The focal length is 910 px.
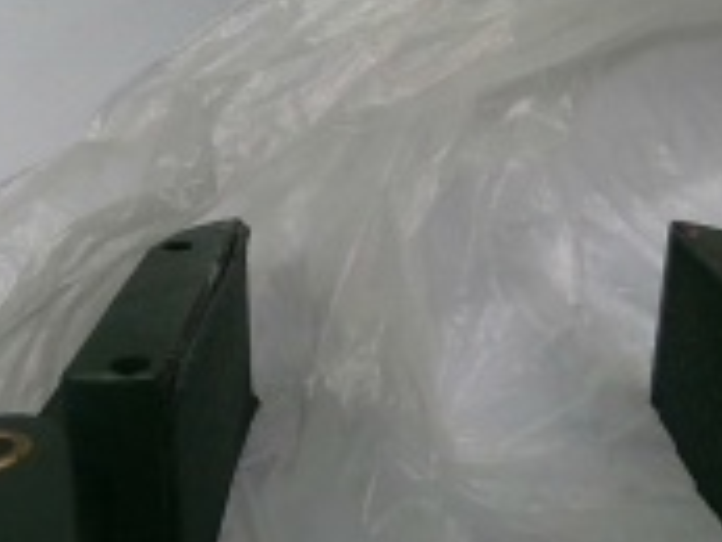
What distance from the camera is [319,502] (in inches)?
3.61

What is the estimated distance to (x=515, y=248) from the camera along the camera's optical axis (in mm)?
106

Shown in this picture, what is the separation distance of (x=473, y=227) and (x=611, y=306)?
18 mm

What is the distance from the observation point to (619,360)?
99 mm

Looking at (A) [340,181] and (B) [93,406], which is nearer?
(B) [93,406]

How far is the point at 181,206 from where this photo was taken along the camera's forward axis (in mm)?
111

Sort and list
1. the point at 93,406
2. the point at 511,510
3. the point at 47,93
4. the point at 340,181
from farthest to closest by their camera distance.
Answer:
1. the point at 47,93
2. the point at 340,181
3. the point at 511,510
4. the point at 93,406

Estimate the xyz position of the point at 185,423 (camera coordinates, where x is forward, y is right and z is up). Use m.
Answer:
(0.071, -0.014, -0.012)

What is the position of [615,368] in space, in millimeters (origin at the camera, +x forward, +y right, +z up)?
(99, 28, -11)

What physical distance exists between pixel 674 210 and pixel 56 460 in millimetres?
79

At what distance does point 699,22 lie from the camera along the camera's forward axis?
0.124 m

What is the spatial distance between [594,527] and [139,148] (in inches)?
2.82

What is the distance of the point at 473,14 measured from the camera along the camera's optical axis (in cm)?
12.9

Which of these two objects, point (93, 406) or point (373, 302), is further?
point (373, 302)

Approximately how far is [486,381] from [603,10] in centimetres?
5.9

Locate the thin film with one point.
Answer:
[486, 160]

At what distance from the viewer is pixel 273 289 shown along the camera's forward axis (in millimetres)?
104

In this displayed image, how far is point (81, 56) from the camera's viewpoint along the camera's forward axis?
0.456 feet
